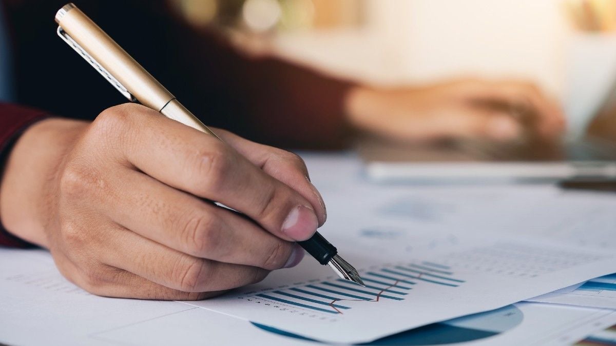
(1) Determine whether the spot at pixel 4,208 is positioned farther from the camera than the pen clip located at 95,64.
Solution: Yes.
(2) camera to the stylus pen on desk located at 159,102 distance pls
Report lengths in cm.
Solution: 32
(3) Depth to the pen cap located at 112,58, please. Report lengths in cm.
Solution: 32
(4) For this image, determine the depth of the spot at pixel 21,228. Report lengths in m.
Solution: 0.39
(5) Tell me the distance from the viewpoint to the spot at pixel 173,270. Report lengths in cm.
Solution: 31
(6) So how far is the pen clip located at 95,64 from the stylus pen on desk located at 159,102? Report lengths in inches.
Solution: 1
